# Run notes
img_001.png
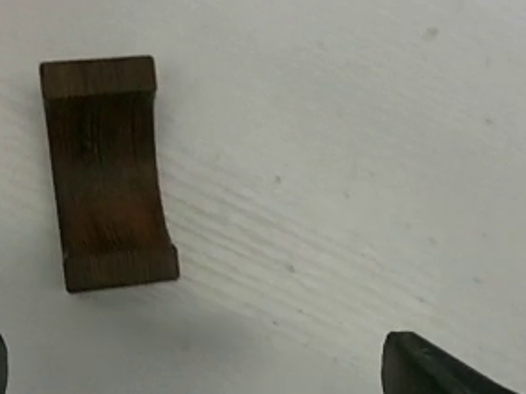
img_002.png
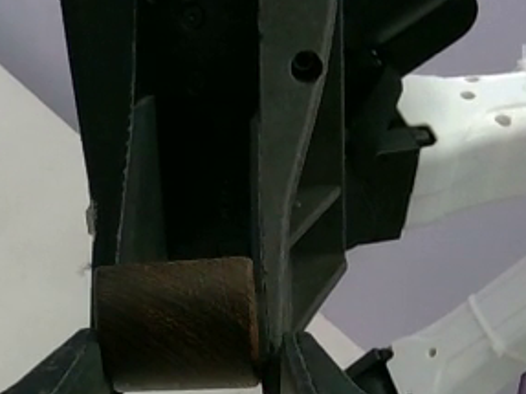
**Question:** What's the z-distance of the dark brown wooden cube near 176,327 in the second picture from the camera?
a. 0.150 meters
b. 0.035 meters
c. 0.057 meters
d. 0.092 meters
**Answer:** a. 0.150 meters

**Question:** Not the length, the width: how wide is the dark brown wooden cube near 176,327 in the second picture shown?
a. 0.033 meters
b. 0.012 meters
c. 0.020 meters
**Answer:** a. 0.033 meters

